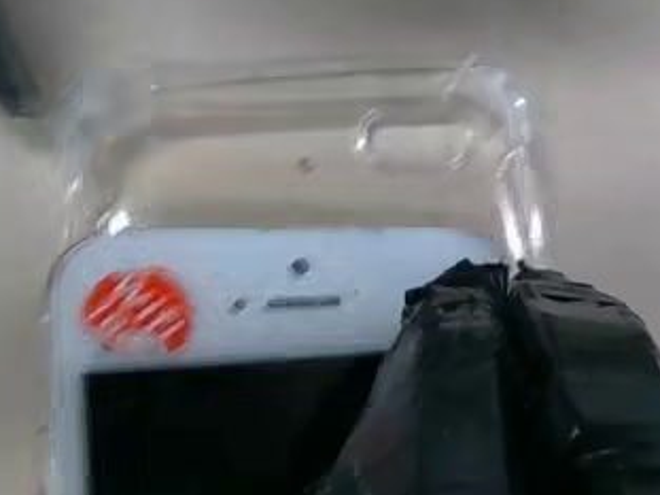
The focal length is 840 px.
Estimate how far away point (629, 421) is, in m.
0.064
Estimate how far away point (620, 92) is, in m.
0.121
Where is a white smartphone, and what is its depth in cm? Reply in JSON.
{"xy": [213, 353], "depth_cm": 8.9}
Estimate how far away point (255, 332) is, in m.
0.091
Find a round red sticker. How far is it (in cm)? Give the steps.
Pixel: (136, 306)
Edge pixels: (83, 307), (192, 311)
Apparent size = sqrt((192 - 83)**2 + (311 - 307)**2) = 109 px
Physical size ~ 1.1 cm
Depth = focal length * physical size / apparent size = 840 * 1.1 / 109 = 8.5 cm
